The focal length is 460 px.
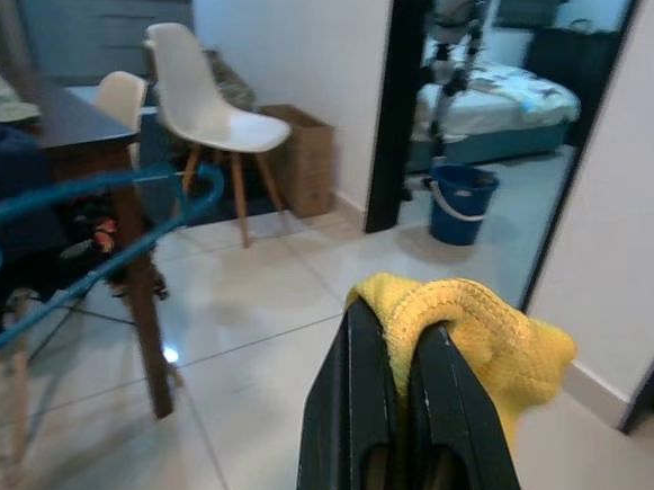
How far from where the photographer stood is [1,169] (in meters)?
0.58

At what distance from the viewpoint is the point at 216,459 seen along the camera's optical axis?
0.92m

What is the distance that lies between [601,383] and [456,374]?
1127 mm

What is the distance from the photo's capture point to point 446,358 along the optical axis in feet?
0.26

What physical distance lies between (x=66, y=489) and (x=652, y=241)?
1.22m

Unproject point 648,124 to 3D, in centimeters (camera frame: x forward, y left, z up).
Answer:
(85.0, -61.8, 23.1)

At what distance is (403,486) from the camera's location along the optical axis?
0.249 feet

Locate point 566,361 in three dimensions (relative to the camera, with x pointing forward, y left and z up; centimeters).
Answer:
(10.5, -5.7, -2.7)

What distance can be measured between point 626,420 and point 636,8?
838mm

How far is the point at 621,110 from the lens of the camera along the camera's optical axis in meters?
0.88

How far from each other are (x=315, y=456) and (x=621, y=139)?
3.424ft

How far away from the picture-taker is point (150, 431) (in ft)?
3.15

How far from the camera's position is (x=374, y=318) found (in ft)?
0.29

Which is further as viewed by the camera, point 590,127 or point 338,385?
point 590,127

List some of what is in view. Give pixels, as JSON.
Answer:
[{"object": "blue bucket", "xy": [460, 203]}]

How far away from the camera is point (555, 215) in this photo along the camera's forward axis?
103.7cm

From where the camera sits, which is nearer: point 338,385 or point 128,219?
point 338,385
